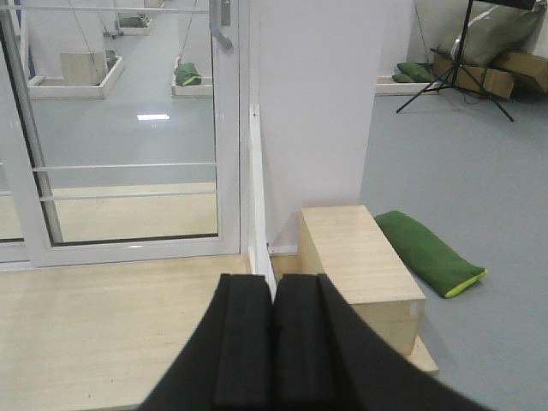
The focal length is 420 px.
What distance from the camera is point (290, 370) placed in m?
0.085

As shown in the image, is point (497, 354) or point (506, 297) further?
point (506, 297)

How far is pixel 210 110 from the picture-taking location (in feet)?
4.521

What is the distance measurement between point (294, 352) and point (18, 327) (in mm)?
1464

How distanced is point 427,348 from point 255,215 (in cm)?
65.3

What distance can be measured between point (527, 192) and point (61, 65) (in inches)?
86.11

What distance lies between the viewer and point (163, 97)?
1332 mm

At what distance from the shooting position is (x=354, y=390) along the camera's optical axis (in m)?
0.072

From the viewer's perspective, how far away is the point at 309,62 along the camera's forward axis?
4.407ft

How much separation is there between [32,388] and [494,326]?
1.354 metres

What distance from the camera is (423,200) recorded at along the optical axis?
2132 millimetres

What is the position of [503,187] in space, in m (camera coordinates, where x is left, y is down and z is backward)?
(-1.210, -0.042, -2.278)

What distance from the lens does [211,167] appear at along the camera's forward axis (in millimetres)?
1464

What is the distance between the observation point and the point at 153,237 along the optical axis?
1.568 metres

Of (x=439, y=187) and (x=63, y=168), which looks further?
(x=439, y=187)

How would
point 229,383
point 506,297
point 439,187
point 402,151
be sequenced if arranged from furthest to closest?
point 402,151, point 439,187, point 506,297, point 229,383

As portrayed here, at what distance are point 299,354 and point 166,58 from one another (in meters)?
1.316

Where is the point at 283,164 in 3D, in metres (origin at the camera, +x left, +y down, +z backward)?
(-0.030, -0.104, -1.481)

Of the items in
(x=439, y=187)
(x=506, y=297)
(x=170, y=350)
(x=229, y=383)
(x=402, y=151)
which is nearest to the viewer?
(x=229, y=383)

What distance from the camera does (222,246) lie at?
63.28 inches

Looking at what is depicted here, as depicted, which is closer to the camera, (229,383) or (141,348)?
(229,383)

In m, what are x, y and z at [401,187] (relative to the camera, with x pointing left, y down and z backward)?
(-0.671, -0.041, -2.269)

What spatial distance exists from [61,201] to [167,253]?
15.88 inches
